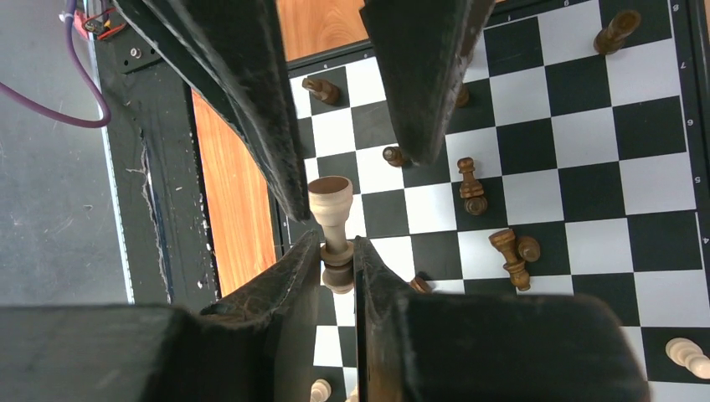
**Question:** Can you tell how far the spot at (404,211) is from the camera, in cm? No need to be exact. Reply in plain English.
**Answer:** From where the picture was taken, the spot at (404,211) is about 28 centimeters away.

**Question:** So how far away from us is the spot at (656,107) in this picture, in cm? No need to be exact. Reply in plain English.
**Answer:** In this image, the depth of the spot at (656,107) is roughly 22 centimeters.

**Question:** Depth check: is the spot at (136,370) in front of the spot at (614,157) from the camera's point of view?
**Answer:** Yep

**Question:** Tell me how far into the scene the spot at (295,249) sits, measured from the camera. Give it in cm. No need to be exact. Reply in plain English.
**Answer:** The distance between the lens and the spot at (295,249) is 13 centimeters.

**Question:** Please determine whether the spot at (681,229) is closer to the camera than the spot at (227,120).
**Answer:** Nope

**Question:** Can you estimate how far the spot at (614,157) is from the spot at (656,107), in cm? No need to be exact. Reply in plain English.
**Answer:** A string stretched from the spot at (656,107) to the spot at (614,157) would measure 4 centimeters.

